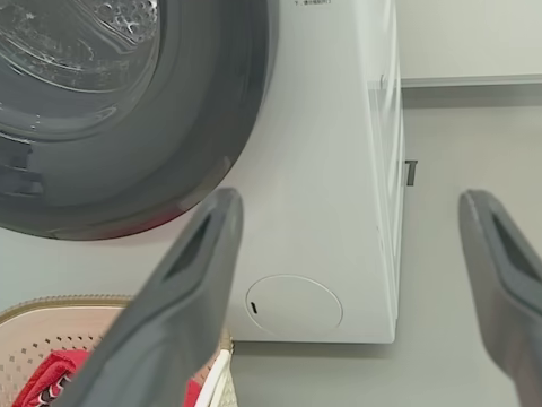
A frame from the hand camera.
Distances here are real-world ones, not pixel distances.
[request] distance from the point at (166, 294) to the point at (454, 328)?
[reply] Estimated: 66.3 cm.
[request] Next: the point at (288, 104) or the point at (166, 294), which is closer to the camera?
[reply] The point at (166, 294), it seems.
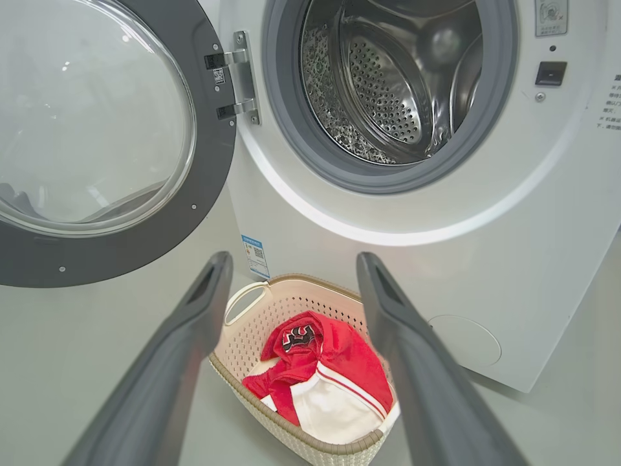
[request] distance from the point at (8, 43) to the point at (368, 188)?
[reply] Estimated: 46.2 cm.
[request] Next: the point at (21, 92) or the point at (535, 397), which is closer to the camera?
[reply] The point at (21, 92), it seems.
